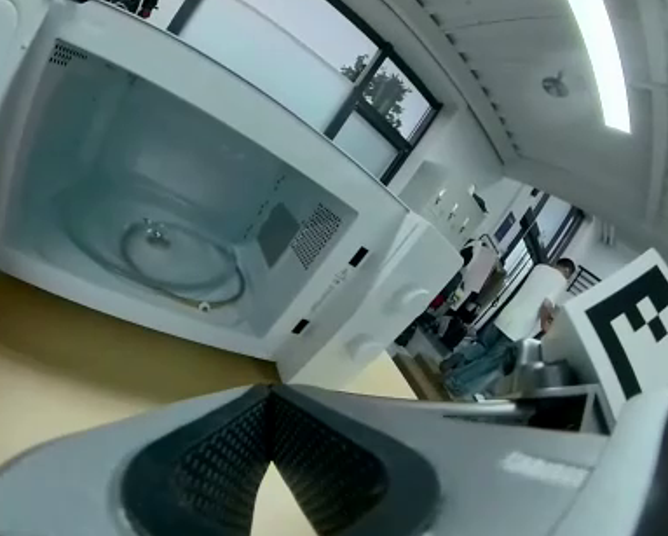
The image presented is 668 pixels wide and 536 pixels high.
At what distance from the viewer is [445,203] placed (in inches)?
105.65

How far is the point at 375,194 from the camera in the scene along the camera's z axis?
0.813ft

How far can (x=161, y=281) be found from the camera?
9.83 inches

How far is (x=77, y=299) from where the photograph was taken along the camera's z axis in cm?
16.5

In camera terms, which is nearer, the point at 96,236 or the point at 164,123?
the point at 96,236

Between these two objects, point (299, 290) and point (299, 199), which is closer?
point (299, 290)

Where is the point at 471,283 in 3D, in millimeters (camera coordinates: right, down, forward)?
(1667, 188, 3195)

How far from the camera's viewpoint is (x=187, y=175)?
396 mm

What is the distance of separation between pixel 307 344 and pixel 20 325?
0.29m

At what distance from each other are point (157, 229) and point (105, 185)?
11.8cm

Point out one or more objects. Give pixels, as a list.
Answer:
- round ring (177, 262)

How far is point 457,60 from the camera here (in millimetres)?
2049

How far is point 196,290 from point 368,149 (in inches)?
98.27

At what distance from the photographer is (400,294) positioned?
28.4cm

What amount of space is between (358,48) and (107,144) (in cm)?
242.1

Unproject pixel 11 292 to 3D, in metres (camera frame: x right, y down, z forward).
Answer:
(-0.287, 0.026, 0.125)

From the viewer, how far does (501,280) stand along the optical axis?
133.14 inches

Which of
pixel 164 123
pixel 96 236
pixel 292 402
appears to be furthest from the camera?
pixel 164 123
